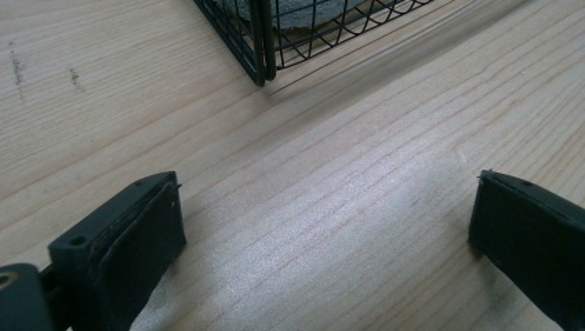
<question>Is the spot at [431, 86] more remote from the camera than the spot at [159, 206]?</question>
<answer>Yes</answer>
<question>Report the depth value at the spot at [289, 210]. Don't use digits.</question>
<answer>Ten centimetres</answer>
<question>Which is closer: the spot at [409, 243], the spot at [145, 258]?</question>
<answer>The spot at [145, 258]</answer>
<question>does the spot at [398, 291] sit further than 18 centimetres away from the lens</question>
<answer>No</answer>
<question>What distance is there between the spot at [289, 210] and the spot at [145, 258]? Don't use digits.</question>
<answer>Five centimetres</answer>
